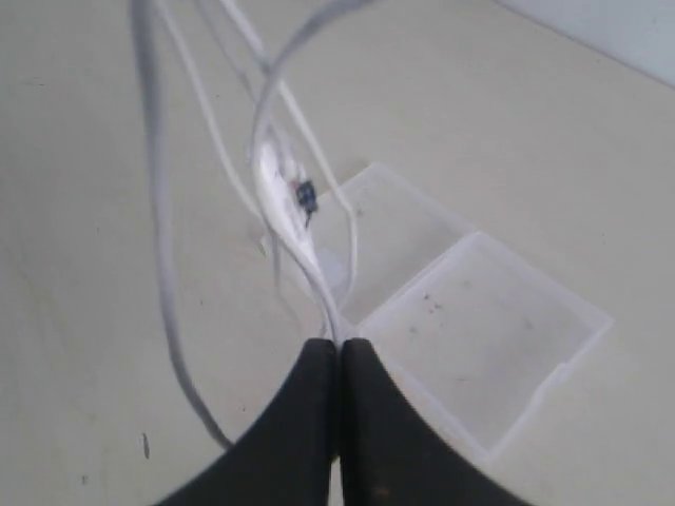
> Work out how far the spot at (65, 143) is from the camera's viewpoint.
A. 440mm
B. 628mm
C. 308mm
A.
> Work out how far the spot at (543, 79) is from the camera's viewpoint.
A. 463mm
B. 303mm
A.
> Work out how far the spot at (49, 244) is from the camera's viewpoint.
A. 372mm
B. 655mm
A.
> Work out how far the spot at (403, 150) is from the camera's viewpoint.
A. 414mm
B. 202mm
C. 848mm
A.
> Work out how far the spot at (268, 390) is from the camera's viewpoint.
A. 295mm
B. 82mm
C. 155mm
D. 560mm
A.
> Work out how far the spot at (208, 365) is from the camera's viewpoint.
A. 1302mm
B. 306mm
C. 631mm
B.
